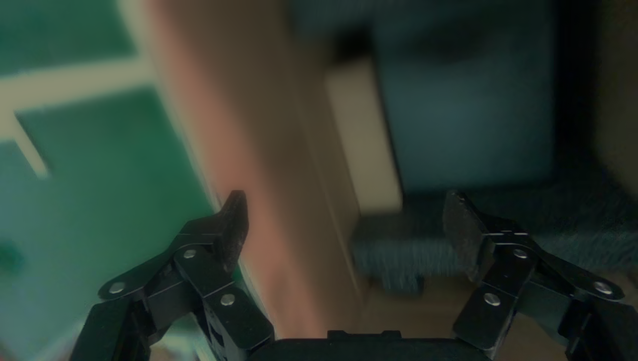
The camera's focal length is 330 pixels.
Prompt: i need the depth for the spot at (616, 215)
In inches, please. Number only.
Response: 12.0

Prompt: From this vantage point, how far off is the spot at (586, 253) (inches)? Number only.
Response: 12.0

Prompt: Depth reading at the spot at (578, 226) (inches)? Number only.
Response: 12.3

